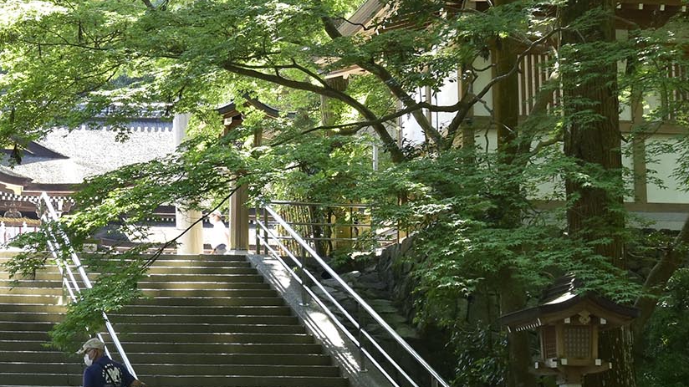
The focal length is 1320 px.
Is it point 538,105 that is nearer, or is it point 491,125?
point 538,105

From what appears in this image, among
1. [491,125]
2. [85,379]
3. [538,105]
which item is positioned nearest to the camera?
[85,379]

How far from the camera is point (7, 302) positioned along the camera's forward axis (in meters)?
13.5

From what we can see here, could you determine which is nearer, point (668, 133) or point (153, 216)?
point (153, 216)

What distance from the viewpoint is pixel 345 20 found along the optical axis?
14.2 metres

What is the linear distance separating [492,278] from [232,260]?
5.16 meters

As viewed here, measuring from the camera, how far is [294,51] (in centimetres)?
1155

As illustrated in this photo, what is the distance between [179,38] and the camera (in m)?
10.5

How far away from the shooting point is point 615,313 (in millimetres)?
9958

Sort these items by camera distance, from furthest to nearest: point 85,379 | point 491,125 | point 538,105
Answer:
point 491,125
point 538,105
point 85,379

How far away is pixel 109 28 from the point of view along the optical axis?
431 inches

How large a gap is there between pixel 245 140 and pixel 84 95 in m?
2.09

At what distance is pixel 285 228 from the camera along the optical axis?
16.3 m

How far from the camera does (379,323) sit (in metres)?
14.3

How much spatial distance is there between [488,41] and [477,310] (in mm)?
3773

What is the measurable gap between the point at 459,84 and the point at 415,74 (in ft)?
14.4

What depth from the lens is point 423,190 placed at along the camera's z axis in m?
9.90

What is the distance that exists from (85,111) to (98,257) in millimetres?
1297

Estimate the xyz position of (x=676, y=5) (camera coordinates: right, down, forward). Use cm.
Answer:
(360, -205, 1527)

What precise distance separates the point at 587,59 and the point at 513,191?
113cm

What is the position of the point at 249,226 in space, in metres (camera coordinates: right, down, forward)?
(-1.26, 0.43, 17.59)

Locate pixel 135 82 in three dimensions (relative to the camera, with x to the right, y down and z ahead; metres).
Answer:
(-1.89, -1.01, 11.90)

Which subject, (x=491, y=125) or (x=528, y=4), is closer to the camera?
(x=528, y=4)
